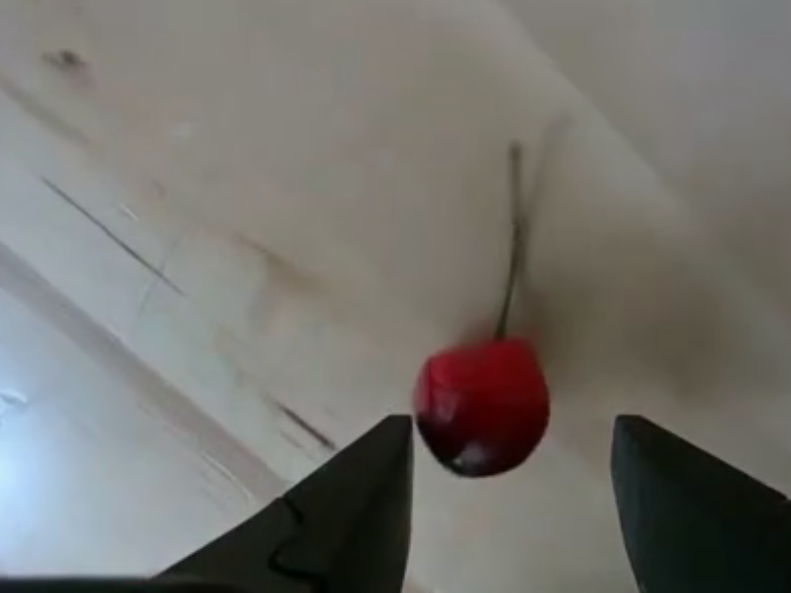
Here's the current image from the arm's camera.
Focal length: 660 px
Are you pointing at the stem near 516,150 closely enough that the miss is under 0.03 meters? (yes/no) no
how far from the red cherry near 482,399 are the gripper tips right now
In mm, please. 12
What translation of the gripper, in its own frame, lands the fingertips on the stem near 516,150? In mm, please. 2 to the left, then 47 up, then 15 forward
